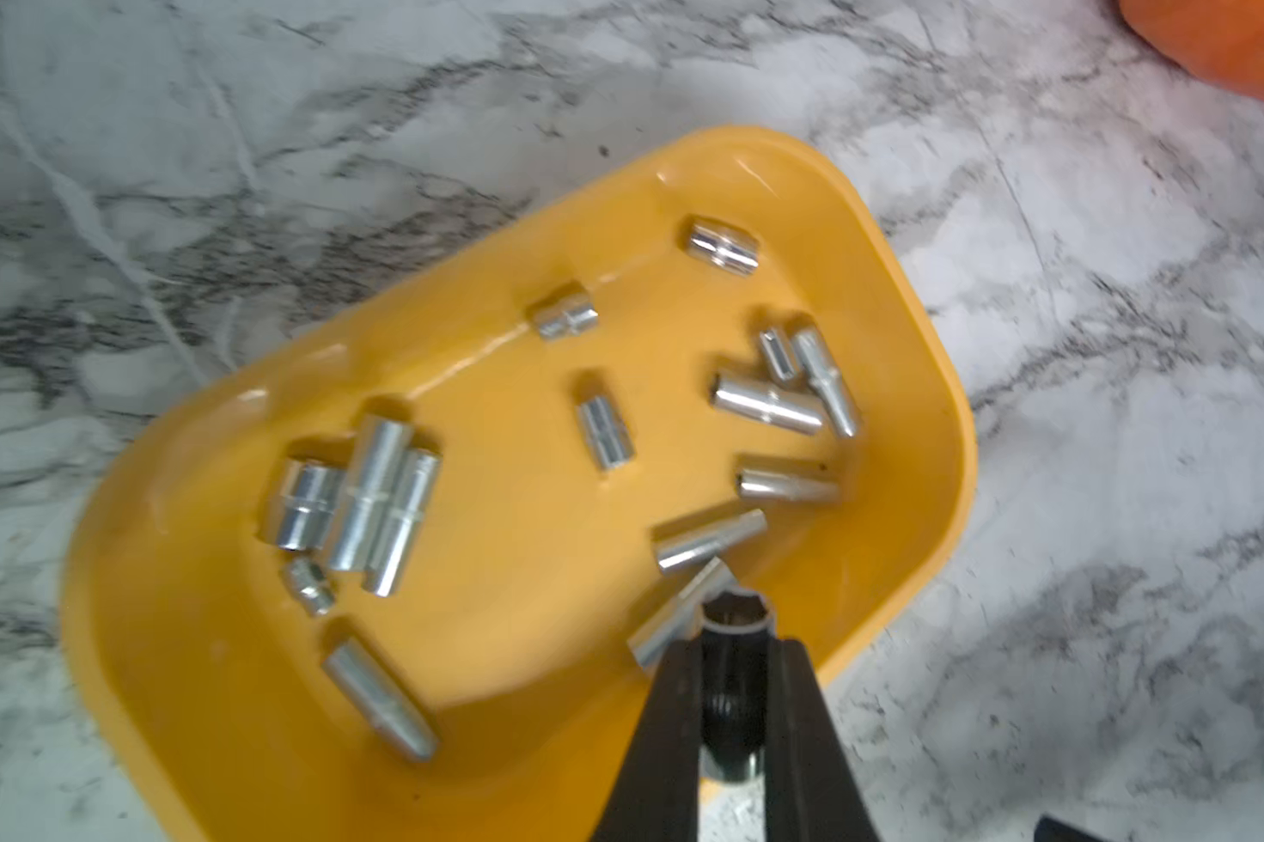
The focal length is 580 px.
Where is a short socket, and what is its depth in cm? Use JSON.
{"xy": [724, 246], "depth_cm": 23.3}
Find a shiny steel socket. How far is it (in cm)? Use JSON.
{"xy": [352, 668], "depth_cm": 19.0}
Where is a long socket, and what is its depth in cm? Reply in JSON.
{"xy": [701, 542], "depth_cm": 23.3}
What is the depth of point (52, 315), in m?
0.180
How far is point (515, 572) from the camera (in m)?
0.212
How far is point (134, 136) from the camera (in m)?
0.189
